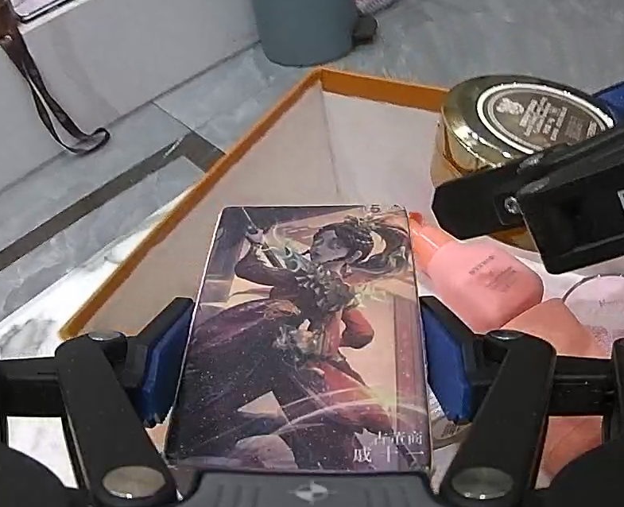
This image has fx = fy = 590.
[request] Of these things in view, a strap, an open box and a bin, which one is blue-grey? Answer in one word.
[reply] Bin
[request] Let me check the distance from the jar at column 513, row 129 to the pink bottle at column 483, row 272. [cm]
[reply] 14.3 cm.
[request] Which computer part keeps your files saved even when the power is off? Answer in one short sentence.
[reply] The storage drive keeps files saved without power.
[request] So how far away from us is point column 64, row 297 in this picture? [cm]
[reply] 39.3 cm.
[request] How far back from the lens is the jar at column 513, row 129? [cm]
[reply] 16.7 cm.
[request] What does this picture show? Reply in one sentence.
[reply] A black gripper with blue pads holds an illustrated card showing a figure with a ponytail, above an open box of cosmetics-like containers.
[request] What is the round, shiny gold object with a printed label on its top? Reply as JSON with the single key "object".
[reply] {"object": "jar"}
